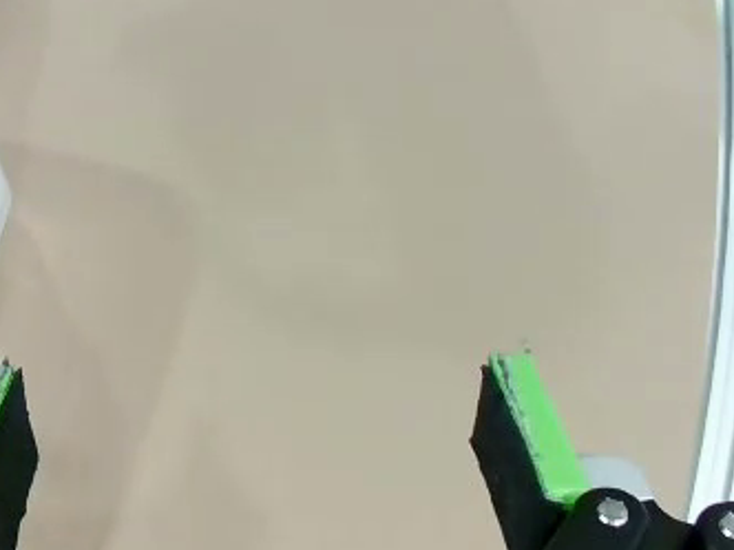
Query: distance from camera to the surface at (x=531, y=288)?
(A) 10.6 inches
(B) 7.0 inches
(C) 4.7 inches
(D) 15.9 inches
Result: D
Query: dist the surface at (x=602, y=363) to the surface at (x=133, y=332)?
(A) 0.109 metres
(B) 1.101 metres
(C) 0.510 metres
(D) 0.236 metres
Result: D
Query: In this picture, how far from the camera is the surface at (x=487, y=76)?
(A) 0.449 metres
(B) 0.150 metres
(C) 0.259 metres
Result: A
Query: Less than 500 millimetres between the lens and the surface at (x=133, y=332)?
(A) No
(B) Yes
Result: B
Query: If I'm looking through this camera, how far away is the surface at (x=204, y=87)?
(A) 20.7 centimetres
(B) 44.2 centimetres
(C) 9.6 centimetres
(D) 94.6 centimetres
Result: B
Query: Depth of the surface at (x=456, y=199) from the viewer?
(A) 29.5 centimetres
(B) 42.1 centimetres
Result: B
